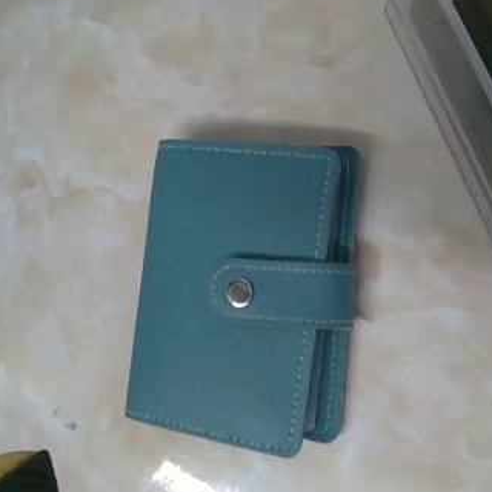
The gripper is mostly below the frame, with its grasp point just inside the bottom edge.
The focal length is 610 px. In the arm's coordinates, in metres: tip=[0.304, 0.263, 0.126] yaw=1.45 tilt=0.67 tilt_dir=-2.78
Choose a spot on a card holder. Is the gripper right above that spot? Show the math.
Card holder: at (248, 277)
Going straight down, the gripper lands at: (438, 402)
Gap right in the image ≈ -0.058 m
Gap up in the image ≈ 0.041 m
Image right, in the arm's axes = (cos(yaw), sin(yaw)) = (cos(1.45), sin(1.45)) = (0.121, 0.993)
Image up, in the arm's axes = (-sin(yaw), cos(yaw)) = (-0.993, 0.121)
Move = gap right × image right + gap up × image up = -0.058 × (0.121, 0.993) + 0.041 × (-0.993, 0.121) = (-0.048, -0.053) m
Target = tip + move = (0.304, 0.263) + (-0.048, -0.053) = (0.256, 0.210) m
Length of the move = √((-0.048)² + (-0.053)²) = 0.072 m
Lined up (within 0.02 m)? 0.072 ≥ 0.02, so no
